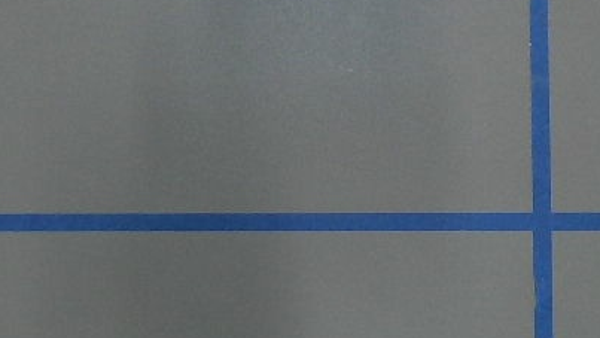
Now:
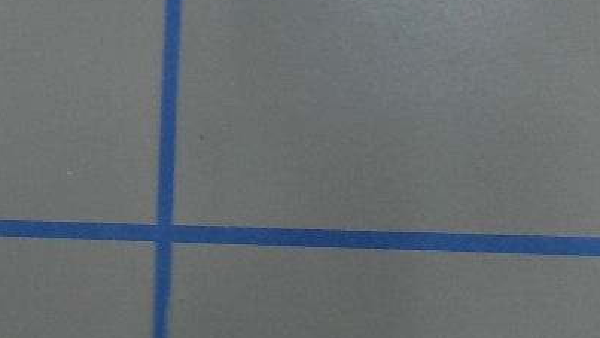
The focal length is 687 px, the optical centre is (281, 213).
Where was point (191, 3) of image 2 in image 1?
out of view
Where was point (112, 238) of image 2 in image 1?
out of view
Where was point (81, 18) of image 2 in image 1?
out of view
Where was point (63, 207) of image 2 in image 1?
out of view
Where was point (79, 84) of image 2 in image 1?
out of view
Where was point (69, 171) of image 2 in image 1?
out of view
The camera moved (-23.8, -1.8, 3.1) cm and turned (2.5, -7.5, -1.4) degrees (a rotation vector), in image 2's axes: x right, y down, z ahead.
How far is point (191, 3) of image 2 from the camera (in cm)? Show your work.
Same point in image 1: out of view, so can't triangulate
Depth ~ 43.1 cm
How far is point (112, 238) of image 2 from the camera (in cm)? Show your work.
Same point in image 1: out of view, so can't triangulate
Depth ~ 40.3 cm
